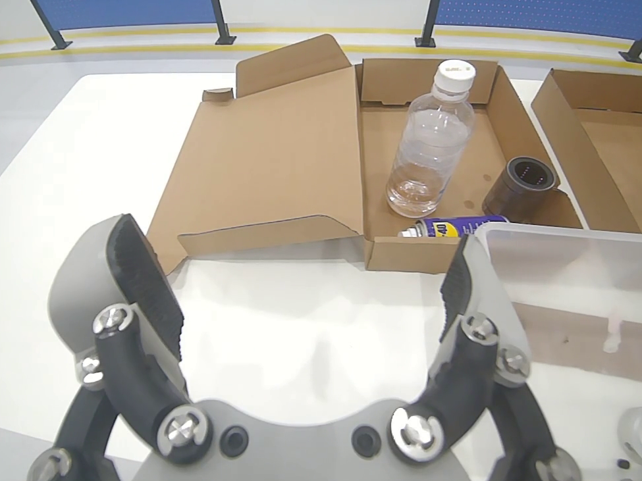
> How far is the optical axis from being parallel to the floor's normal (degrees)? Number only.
31
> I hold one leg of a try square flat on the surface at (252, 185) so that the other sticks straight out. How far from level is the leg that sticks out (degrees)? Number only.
77
